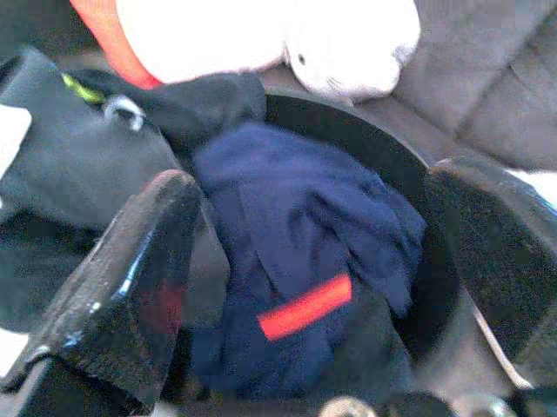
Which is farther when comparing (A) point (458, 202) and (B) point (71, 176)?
(B) point (71, 176)

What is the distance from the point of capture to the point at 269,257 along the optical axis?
0.216 meters

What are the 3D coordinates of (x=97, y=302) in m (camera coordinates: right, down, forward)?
(-0.030, 0.016, 0.058)

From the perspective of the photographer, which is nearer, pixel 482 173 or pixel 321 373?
pixel 482 173

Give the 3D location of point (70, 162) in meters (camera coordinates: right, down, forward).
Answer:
(-0.098, -0.019, 0.165)

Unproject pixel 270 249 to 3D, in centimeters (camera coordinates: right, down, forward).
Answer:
(-0.6, 2.9, 21.7)

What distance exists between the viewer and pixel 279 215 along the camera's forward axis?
0.224 m

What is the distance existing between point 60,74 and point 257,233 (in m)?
0.139

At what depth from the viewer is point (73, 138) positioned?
0.564ft

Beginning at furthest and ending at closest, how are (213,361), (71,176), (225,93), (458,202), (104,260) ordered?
(225,93) > (213,361) > (71,176) > (458,202) > (104,260)

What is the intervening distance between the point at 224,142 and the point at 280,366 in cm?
16.0

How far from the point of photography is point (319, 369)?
0.203 metres

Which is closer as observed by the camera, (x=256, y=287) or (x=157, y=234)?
(x=157, y=234)

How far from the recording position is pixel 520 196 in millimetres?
71

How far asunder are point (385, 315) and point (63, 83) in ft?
0.752

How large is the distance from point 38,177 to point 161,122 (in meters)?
0.110

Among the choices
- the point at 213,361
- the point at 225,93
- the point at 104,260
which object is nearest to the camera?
the point at 104,260

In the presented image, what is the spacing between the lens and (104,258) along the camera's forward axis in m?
0.064

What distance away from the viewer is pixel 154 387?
0.073 meters

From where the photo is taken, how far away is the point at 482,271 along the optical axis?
0.083m

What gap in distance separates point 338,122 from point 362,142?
30mm

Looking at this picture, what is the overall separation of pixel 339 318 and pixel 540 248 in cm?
16.7

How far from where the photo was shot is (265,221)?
0.222 metres
